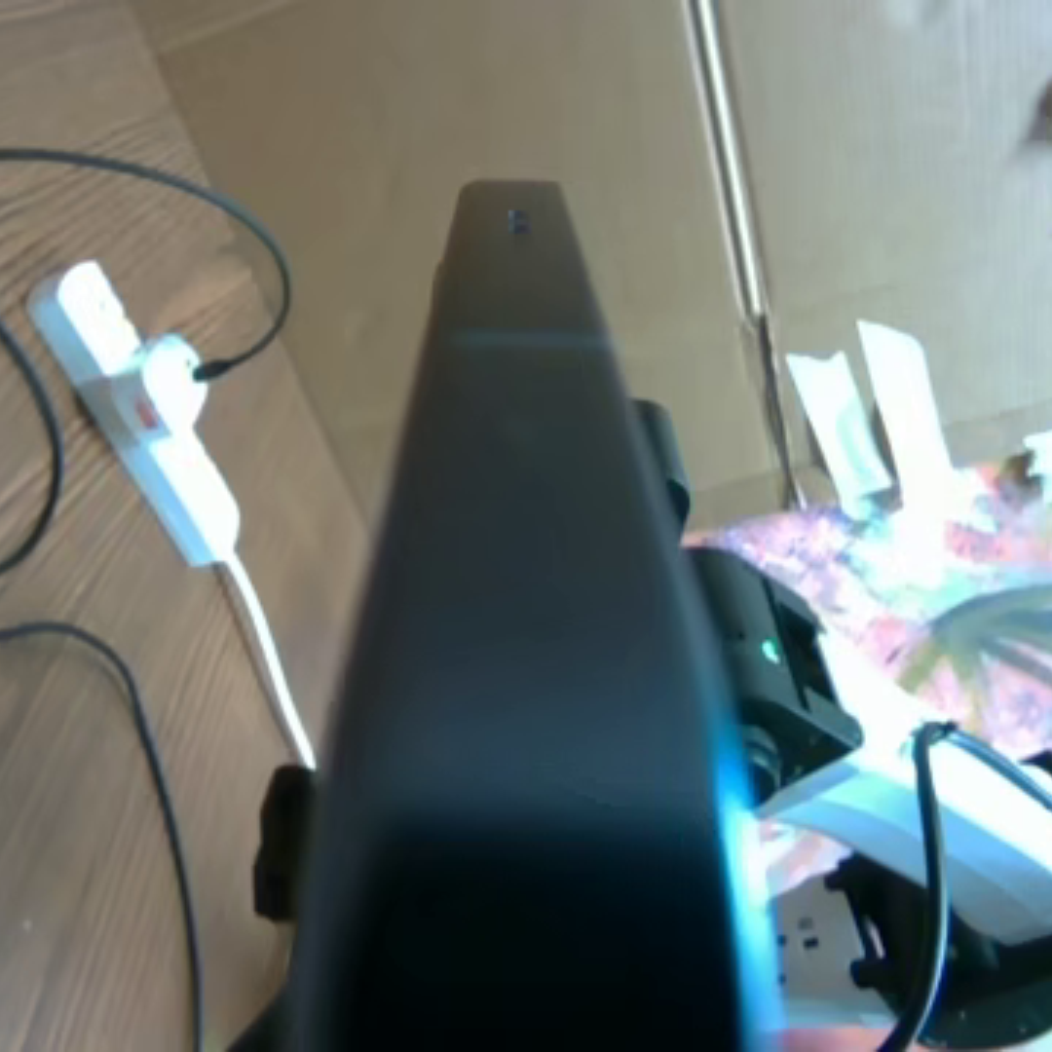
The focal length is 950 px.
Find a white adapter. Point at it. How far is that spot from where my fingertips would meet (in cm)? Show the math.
Where the fingertips would meet: pixel (431, 864), depth ≈ 9.5 cm
White adapter: pixel (141, 393), depth ≈ 55.2 cm
Forward = object depth − fingertip depth = 55.2 − 9.5 = 45.7 cm
Right of the fingertips ≈ -17.3 cm
Down from the fingertips ≈ -11.3 cm
Straight-line distance = √(forward² + right² + down²) = √(45.7² + (-17.3)² + (-11.3)²) = 50.2 cm
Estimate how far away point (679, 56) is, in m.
0.78
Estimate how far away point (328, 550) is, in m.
0.90
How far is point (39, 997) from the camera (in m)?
0.41
